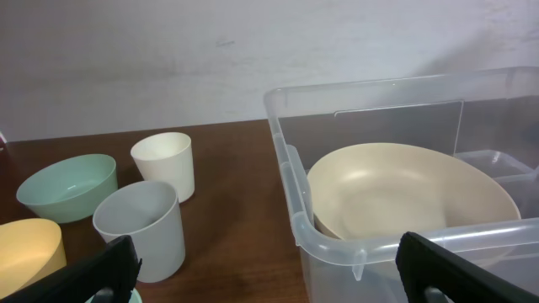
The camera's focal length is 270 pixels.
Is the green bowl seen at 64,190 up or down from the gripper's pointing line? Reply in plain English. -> For pointing at the green bowl seen at 64,190, the required vertical shift in the end effector's frame is down.
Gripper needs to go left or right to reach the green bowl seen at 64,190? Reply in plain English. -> The green bowl seen at 64,190 lies to the gripper's left.
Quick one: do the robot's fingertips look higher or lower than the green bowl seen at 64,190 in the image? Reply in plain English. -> In the image, the robot's fingertips appear lower than the green bowl seen at 64,190.
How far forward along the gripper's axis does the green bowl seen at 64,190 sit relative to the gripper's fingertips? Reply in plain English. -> The forward distance from the fingertips along the gripper's pointing direction to the green bowl seen at 64,190 is 0.272 m.
